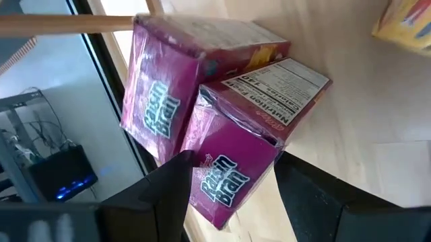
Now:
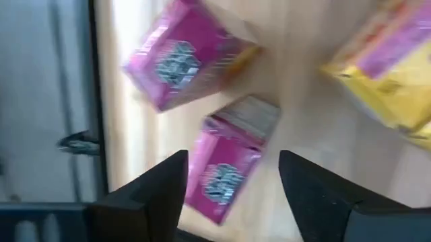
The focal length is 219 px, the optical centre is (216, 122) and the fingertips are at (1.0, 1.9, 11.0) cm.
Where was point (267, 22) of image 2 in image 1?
[280, 10]
